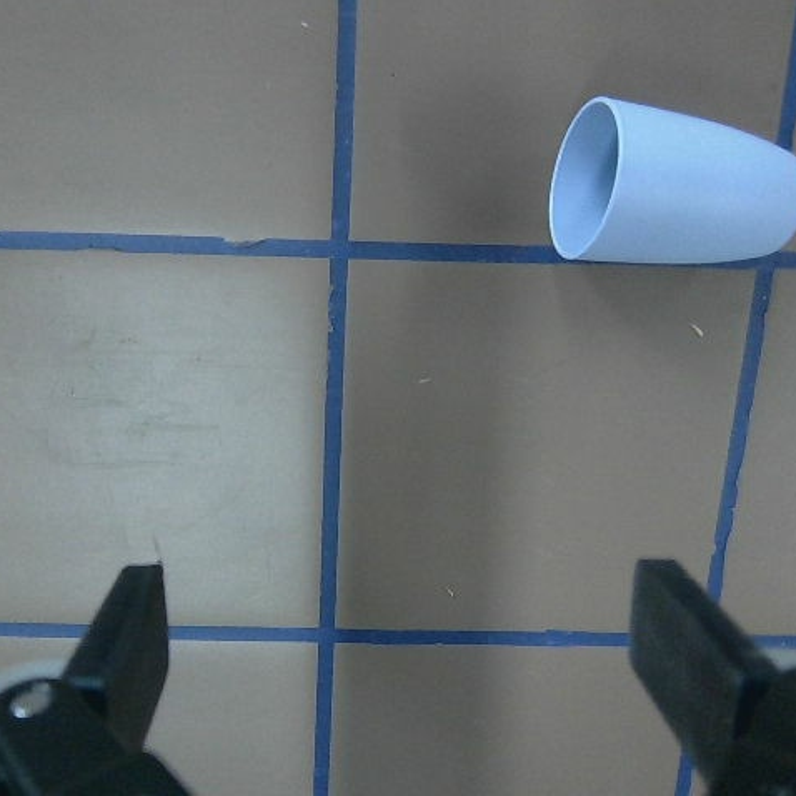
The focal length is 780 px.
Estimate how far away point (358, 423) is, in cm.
45.2
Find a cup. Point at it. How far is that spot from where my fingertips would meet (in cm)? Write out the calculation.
Where the fingertips would meet: at (397, 582), depth ≈ 15.9 cm
Cup: at (655, 187), depth ≈ 34.7 cm
Forward = object depth - fingertip depth = 34.7 - 15.9 = 18.8 cm
Right of the fingertips ≈ 12.8 cm
Down from the fingertips ≈ -13.1 cm
Distance = √(forward² + right² + down²) = √(18.8² + 12.8² + (-13.1)²) = 26.2 cm
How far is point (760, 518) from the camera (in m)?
0.469
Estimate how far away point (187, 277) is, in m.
0.430
